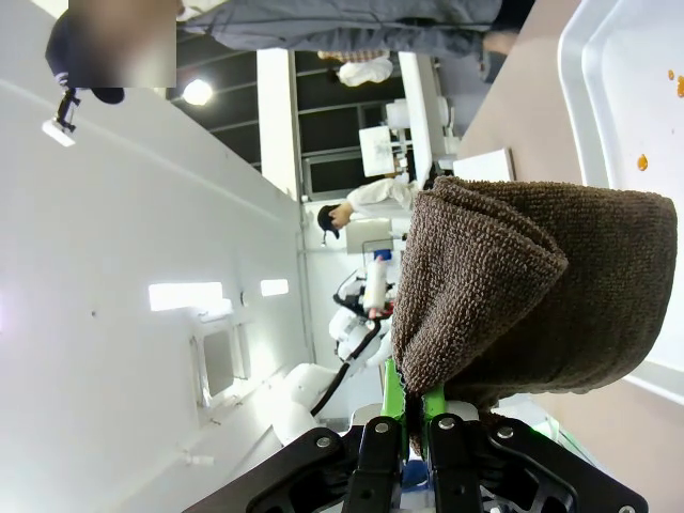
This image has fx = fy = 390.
**From the camera, how far is the point at 516,150? Roughly is fine.**
0.6 meters

**Tell me the distance from the viewpoint to the point at 165,382. Roughly is fine.**
2.3 meters

**closer one? the point at 13,258 / the point at 261,444**
The point at 13,258

**How far is the point at 206,136 from where the picture was taken? Roughly is fine.**
3.4 meters

**Estimate the camera's range to the point at 18,266. Roughly is fine.**
1.3 meters

**Checking: how far is the point at 55,436 from my camera right now? Roughly is fine.**
1.3 meters

